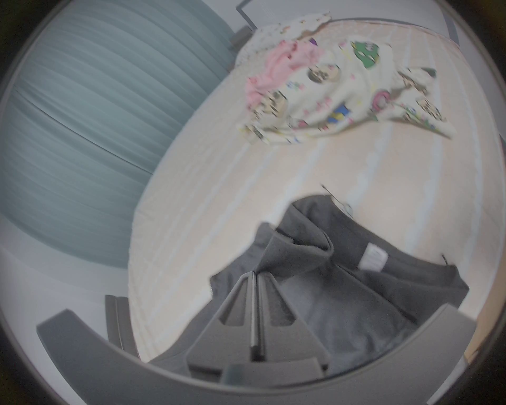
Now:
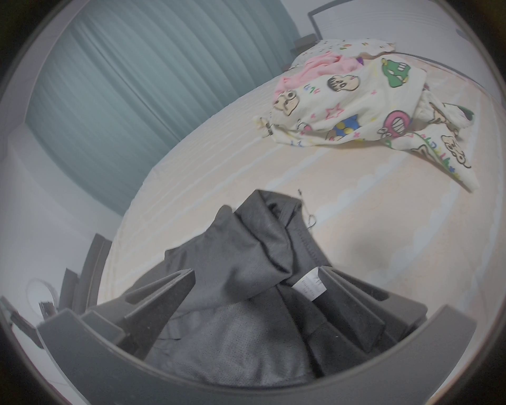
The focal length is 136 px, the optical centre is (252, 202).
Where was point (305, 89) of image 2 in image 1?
[290, 87]
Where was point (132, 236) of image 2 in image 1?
[150, 288]
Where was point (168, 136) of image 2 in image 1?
[137, 172]
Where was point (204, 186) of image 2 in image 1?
[213, 211]
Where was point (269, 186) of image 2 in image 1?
[290, 190]
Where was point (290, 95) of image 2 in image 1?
[276, 96]
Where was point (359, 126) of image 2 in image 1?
[348, 110]
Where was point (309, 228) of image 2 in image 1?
[349, 215]
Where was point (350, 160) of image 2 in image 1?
[351, 143]
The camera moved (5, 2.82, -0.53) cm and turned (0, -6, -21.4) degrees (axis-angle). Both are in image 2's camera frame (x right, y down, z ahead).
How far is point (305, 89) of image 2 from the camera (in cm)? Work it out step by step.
In image 1: (290, 87)
Lens distortion: too large to triangulate
Estimated depth ≈ 14.7 cm
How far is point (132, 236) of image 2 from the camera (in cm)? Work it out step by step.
In image 1: (150, 288)
Lens distortion: too large to triangulate
Estimated depth ≈ 39.1 cm
